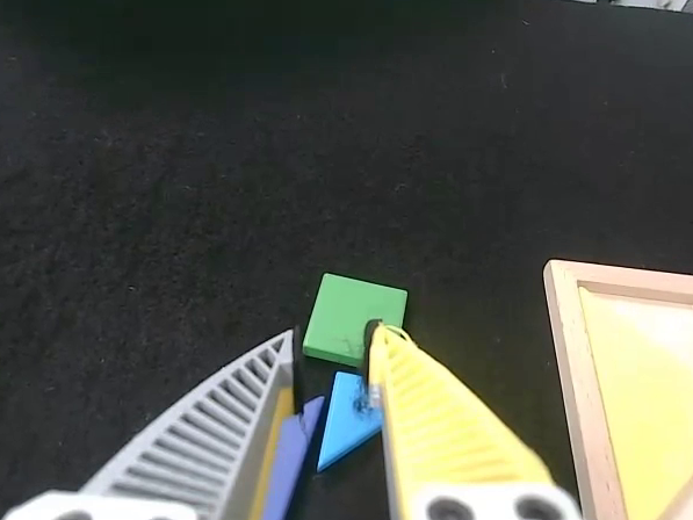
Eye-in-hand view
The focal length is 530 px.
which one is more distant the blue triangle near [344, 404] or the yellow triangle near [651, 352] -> the yellow triangle
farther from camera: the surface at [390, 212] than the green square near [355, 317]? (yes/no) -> yes
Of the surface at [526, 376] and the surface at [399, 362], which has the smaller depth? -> the surface at [399, 362]
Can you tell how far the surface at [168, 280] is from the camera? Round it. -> 21 cm
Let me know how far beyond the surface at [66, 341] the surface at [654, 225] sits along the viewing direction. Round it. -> 6 cm
